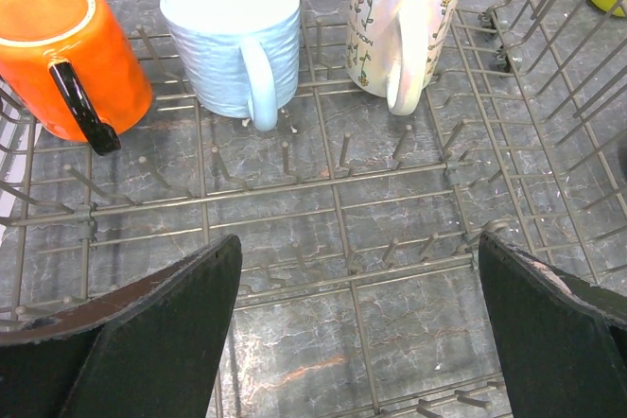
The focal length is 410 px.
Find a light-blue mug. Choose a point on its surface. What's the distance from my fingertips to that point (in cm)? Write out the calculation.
Where the fingertips would meet: pixel (358, 243), depth ≈ 14.9 cm
Light-blue mug: pixel (231, 6), depth ≈ 29.4 cm
Ahead = object depth - fingertip depth = 29.4 - 14.9 = 14.5 cm
Right of the fingertips ≈ -9.4 cm
Down from the fingertips ≈ -15.4 cm
Distance = √(ahead² + right² + down²) = √(14.5² + (-9.4)² + (-15.4)²) = 23.1 cm
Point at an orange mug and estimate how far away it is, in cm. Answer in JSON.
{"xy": [49, 39], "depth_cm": 25.6}
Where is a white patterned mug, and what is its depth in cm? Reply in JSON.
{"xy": [403, 1], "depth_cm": 29.1}
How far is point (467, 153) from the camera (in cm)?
38.2
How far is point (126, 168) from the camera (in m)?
0.370
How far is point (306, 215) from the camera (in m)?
0.378
